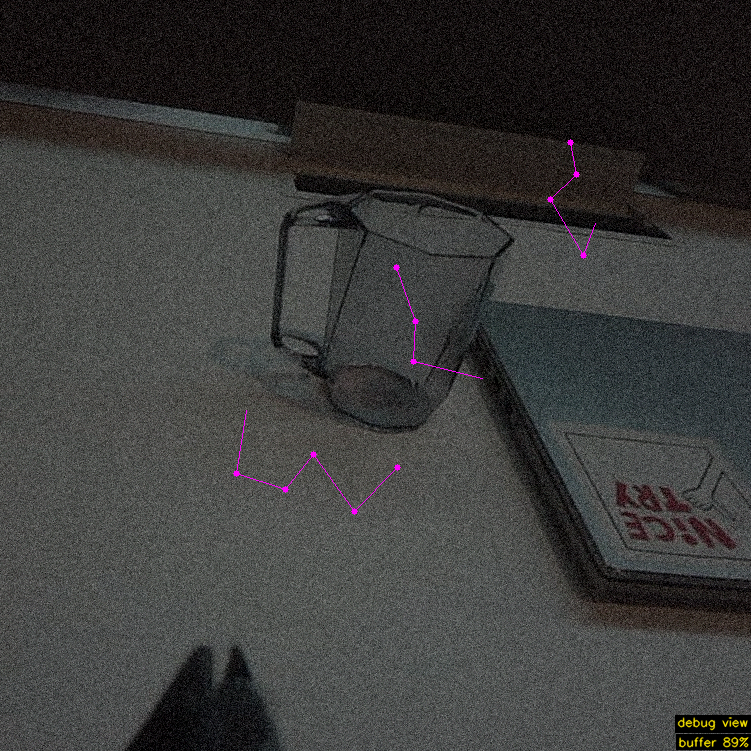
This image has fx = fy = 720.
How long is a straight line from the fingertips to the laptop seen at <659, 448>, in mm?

334mm.

